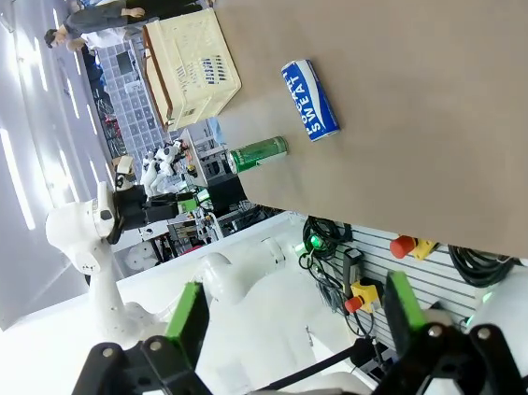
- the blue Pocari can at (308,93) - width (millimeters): 51
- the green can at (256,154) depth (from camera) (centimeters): 71.8
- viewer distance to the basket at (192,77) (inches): 31.2
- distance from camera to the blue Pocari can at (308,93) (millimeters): 509
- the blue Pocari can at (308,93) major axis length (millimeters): 129
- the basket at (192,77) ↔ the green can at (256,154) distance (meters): 0.268
